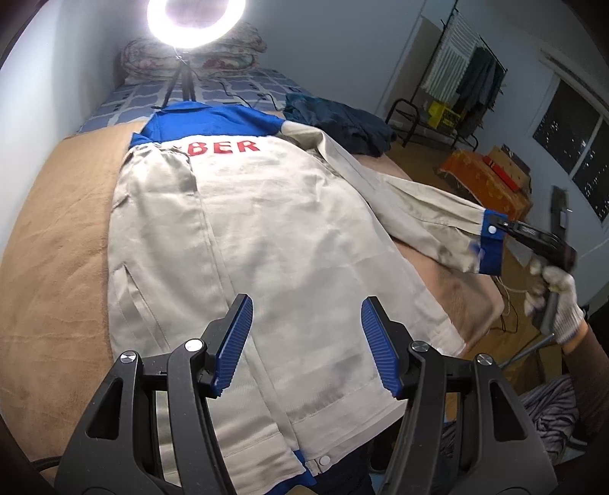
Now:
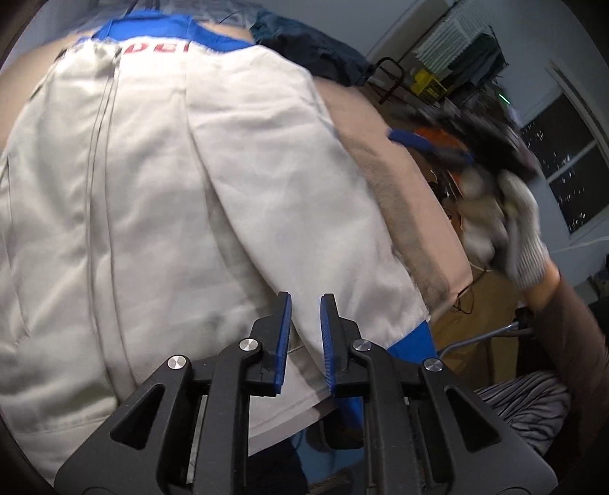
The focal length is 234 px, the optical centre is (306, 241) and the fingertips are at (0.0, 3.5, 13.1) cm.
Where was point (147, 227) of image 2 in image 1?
[273, 317]
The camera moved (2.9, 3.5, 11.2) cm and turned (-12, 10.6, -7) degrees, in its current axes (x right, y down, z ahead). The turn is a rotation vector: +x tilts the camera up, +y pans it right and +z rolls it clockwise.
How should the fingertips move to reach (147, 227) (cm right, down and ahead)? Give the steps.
Match in image 1: (273, 317)
Lens distortion: too large to triangulate
Depth by eye ~ 14.5 cm
Right of the camera ~ -11.9 cm
Down from the camera ~ -1.0 cm
Offset = (right, down, depth) - fingertips = (-11.9, -1.0, 14.5) - (0.0, 3.5, 13.1) = (-11.9, -4.5, 1.4) cm
Is that point where the fingertips would close? no
